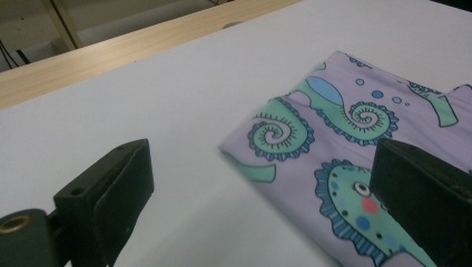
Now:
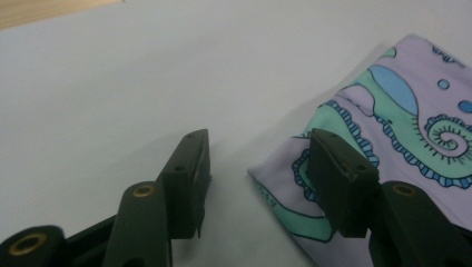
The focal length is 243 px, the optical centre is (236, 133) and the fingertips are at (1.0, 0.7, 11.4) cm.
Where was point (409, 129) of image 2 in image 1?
[337, 114]
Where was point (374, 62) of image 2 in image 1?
[311, 76]
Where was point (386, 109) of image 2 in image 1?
[320, 104]
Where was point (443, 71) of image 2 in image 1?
[359, 73]
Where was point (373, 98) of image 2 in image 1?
[309, 98]
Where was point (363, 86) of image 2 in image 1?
[302, 91]
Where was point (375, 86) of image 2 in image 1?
[311, 90]
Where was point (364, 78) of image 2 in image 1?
[302, 86]
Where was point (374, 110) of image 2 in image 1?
[311, 105]
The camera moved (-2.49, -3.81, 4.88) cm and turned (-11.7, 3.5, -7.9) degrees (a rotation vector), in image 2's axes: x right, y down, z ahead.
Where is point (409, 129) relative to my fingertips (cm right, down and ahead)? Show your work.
Match in image 1: (337, 114)
Lens distortion: small
Corrected for the turn = (337, 114) rotated by (11.7, -3.5, 7.9) degrees = (328, 77)
Shift in x = 328 − 409 = -81 px
Pixels from centre = 328 − 236 = 92 px
Depth = (focal length × move right − pixels from centre × move ahead) ÷ shift = (243 × (-2.49) − 92 × 4.88) ÷ (-81) = (-605.07 − 448.96) ÷ (-81) = -1054.03 ÷ (-81) = 13.0 cm
Right of the camera = (x − centre x) × depth ÷ focal length = (409 − 236) × 13.0 ÷ 243 = 9.3 cm
Down from the camera = (y − centre y) × depth ÷ focal length = (129 − 133) × 13.0 ÷ 243 = -0.2 cm
Offset = (right, down, depth) − fingertips = (9.3, -0.2, 13.0) − (1.0, 0.7, 11.4) = (8.3, -0.9, 1.6) cm
Between the fingers? no
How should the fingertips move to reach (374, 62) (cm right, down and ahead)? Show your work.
Match in image 1: (311, 76)
Lens distortion: small
Corrected for the turn = (311, 76) rotated by (11.7, -3.5, 7.9) degrees = (310, 33)
Shift in x = 310 − 374 = -64 px
Pixels from centre = 310 − 236 = 74 px
Depth = (focal length × move right − pixels from centre × move ahead) ÷ shift = (243 × (-2.49) − 74 × 4.88) ÷ (-64) = (-605.07 − 361.12) ÷ (-64) = -966.19 ÷ (-64) = 15.1 cm
Right of the camera ≈ 8.7 cm
Down from the camera ≈ -4.5 cm
Offset = (right, down, depth) − fingertips = (8.7, -4.5, 15.1) − (1.0, 0.7, 11.4) = (7.7, -5.2, 3.7) cm
Between the fingers? no
